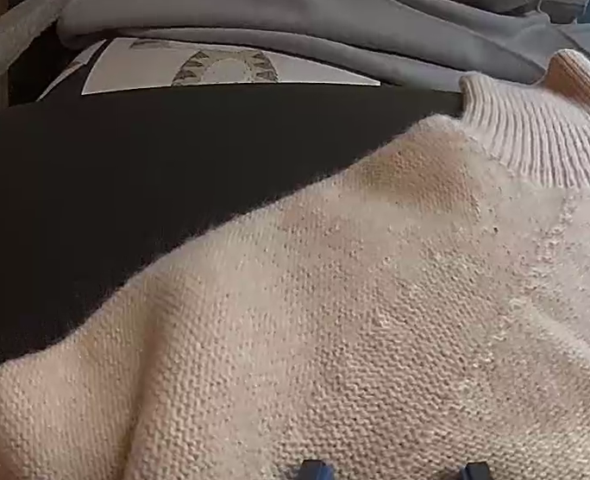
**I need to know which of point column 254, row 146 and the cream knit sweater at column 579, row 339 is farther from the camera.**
point column 254, row 146

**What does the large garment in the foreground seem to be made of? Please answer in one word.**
Wool

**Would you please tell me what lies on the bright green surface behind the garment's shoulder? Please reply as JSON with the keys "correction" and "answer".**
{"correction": "The surface behind the garment's shoulder is black, not bright green.", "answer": "Beyond the black area there is a flat white item with a patterned design, and some grey fabric."}

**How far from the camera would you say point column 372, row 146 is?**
25.0cm

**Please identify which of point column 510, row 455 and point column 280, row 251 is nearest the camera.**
point column 510, row 455

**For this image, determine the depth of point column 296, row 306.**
14.4cm

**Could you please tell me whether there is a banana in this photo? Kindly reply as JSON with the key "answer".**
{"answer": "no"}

